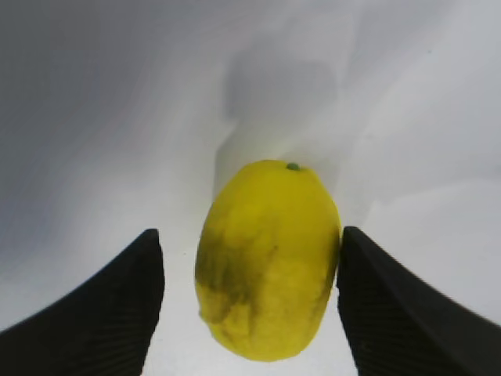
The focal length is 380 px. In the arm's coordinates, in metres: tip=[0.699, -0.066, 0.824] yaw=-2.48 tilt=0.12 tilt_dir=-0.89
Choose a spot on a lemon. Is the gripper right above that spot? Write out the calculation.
Lemon: pixel (266, 258)
Going straight down, the gripper lands at: (248, 254)
Gap right in the picture: about 0.004 m
Gap up in the picture: about 0.008 m
Picture right, in the arm's axes = (cos(yaw), sin(yaw)) = (cos(-2.48), sin(-2.48)) = (-0.789, -0.614)
Picture up, in the arm's axes = (-sin(yaw), cos(yaw)) = (0.614, -0.789)
Move = gap right * picture right + gap up * picture up = 0.004 * (-0.789, -0.614) + 0.008 * (0.614, -0.789) = (0.002, -0.009) m
Target = tip + move = (0.699, -0.066) + (0.002, -0.009) = (0.701, -0.075) m
Distance to move = sqrt(0.002^2 + (-0.009)^2) = 0.009 m
Lined up (within 0.02 m)? 0.009 < 0.02, so yes
